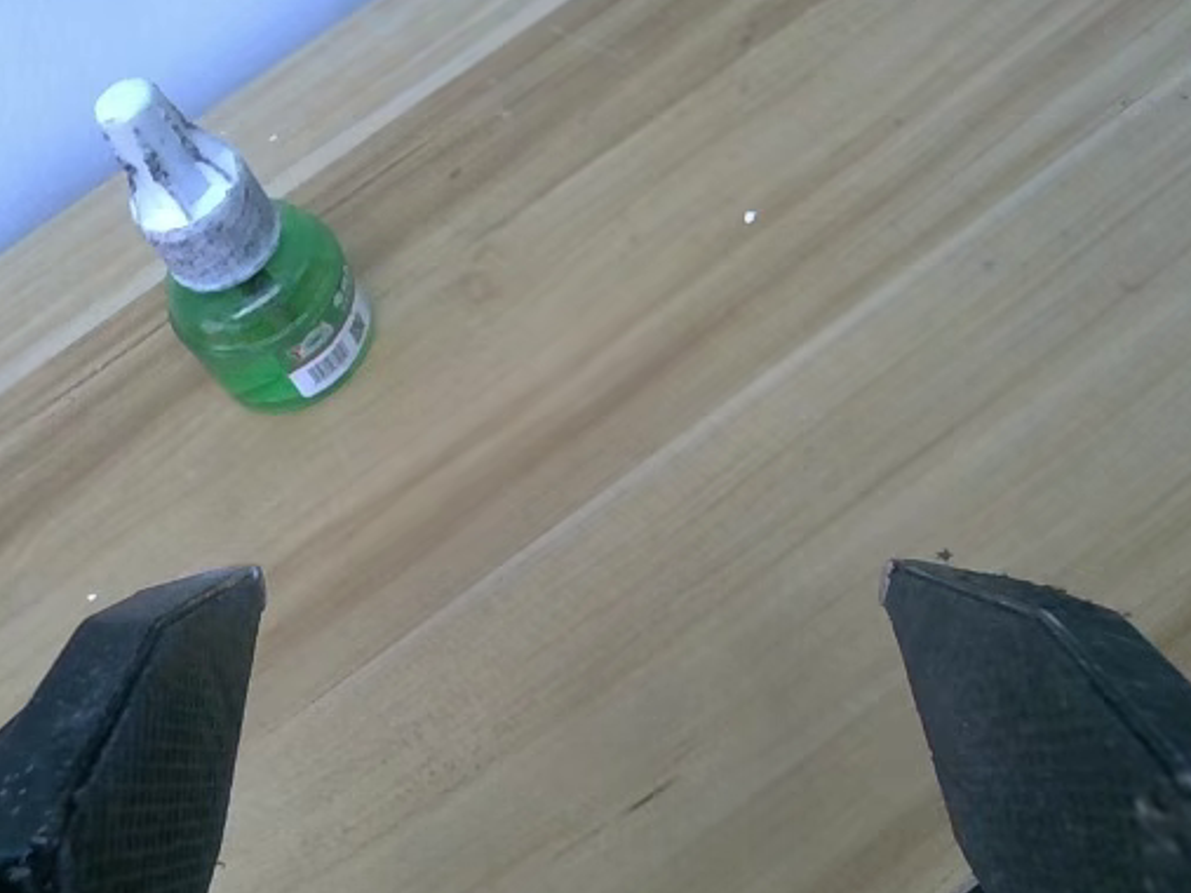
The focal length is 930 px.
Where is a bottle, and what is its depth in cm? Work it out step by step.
Position in the image: (271, 311)
Opposite edges: (111, 142), (346, 378)
Size in pixels = sqrt((346 - 111)^2 + (378 - 142)^2) = 333 px
Real size: about 7.4 cm
Distance = focal length * real size / size in pixels = 930 * 7.4 / 333 = 20.7 cm
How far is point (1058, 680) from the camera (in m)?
0.073
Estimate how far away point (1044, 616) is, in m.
0.077
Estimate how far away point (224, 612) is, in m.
0.090
